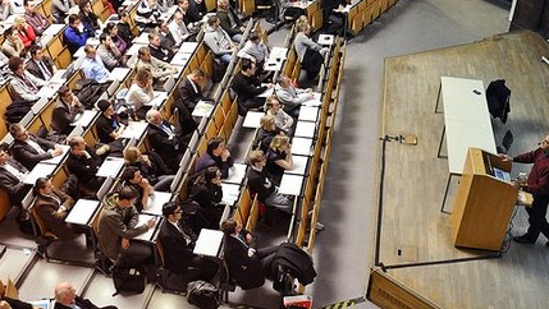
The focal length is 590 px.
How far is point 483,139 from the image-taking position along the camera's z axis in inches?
289

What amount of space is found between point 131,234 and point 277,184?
1.97m

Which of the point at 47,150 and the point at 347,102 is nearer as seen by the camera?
the point at 47,150

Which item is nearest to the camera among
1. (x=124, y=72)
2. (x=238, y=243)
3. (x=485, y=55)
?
(x=238, y=243)

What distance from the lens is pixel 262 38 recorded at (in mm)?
10289

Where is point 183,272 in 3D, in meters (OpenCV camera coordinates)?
(-0.91, 1.18, 5.83)

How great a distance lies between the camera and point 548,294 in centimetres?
615

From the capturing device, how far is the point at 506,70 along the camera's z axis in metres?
10.4

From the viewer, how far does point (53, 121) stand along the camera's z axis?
736cm

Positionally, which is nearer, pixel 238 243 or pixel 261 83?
pixel 238 243

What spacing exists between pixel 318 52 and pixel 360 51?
6.10 ft

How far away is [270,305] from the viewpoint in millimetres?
5847

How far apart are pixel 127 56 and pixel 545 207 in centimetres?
606

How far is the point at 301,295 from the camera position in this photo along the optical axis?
563 centimetres

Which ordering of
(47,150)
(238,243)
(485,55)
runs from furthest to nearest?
(485,55) → (47,150) → (238,243)

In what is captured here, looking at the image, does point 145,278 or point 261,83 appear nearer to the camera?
point 145,278

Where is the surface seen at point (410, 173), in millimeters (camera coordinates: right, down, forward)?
(1742, 241, 7848)

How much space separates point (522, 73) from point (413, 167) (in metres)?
3.69

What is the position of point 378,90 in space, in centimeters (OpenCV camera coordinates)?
(169, -106, 990)

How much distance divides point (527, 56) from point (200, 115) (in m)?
6.38

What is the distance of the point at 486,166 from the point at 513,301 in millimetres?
1358

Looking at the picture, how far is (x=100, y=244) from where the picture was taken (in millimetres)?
5709

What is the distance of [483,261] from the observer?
653 centimetres
